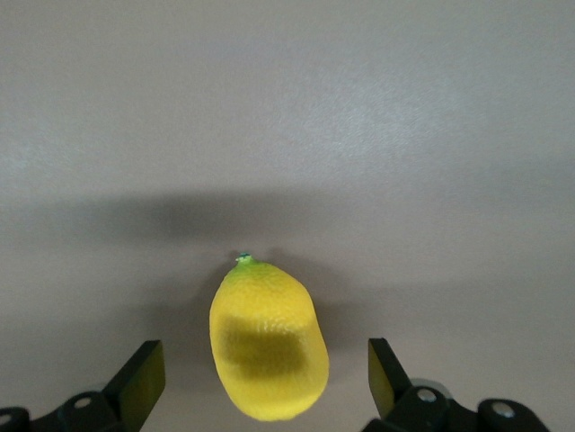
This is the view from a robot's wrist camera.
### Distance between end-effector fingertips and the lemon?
0.2 inches

